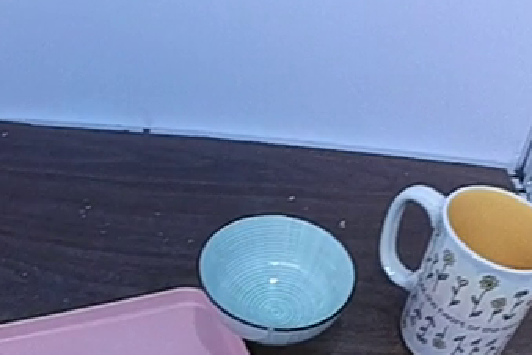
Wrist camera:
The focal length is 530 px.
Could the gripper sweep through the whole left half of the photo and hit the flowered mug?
No.

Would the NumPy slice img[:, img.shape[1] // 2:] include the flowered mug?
Yes.

